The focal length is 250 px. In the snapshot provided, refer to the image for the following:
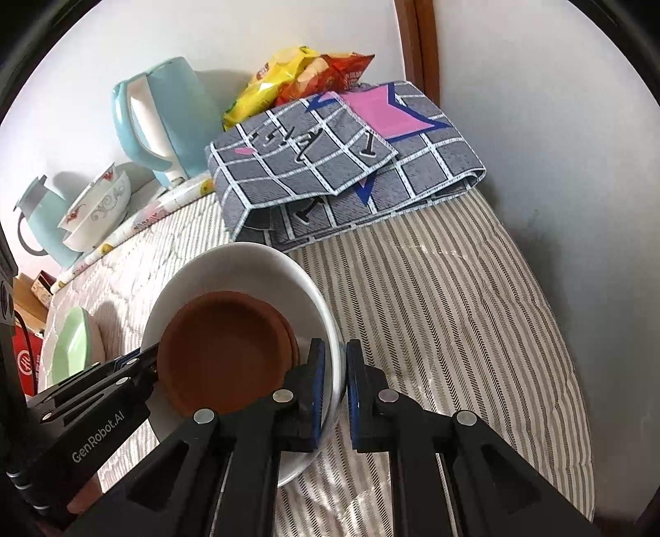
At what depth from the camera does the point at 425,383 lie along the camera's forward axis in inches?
6.05

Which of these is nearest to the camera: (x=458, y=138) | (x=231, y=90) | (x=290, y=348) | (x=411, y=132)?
(x=290, y=348)

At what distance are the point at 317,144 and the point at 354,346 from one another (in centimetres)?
21.6

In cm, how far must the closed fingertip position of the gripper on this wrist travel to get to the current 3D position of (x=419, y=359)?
6.7

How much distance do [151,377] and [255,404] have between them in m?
0.079

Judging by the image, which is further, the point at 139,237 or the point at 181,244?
the point at 139,237

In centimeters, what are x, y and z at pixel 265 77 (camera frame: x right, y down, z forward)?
(-10.4, -30.2, 27.3)

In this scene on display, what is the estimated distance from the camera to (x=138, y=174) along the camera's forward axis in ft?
1.299

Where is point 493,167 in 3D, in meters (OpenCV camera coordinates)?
(0.255, -0.186, 0.321)

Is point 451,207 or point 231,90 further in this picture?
point 231,90

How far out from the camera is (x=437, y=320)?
17.3cm

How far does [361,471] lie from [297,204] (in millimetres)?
225

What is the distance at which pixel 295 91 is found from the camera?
250mm

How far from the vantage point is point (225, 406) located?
11.1cm

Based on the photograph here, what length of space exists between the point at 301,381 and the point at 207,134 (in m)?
0.367

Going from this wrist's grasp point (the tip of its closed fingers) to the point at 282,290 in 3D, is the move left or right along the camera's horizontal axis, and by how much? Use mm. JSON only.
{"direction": "left", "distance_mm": 29}

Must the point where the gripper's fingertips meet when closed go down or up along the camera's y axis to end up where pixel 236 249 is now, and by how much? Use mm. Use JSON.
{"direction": "up", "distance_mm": 54}

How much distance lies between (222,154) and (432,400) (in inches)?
11.61

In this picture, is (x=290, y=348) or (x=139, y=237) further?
(x=139, y=237)

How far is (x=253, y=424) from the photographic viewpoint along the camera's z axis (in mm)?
63

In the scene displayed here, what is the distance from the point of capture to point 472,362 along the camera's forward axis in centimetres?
15.2

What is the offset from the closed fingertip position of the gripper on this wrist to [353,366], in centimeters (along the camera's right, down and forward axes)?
(0.6, -0.4, -3.6)

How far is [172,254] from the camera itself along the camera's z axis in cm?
26.6

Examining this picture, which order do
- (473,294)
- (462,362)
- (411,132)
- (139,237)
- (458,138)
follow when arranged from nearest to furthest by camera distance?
(462,362) < (473,294) < (458,138) < (411,132) < (139,237)

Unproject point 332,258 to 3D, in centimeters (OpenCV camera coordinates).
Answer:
(-0.3, -2.0, 21.4)

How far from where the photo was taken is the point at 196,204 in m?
0.303
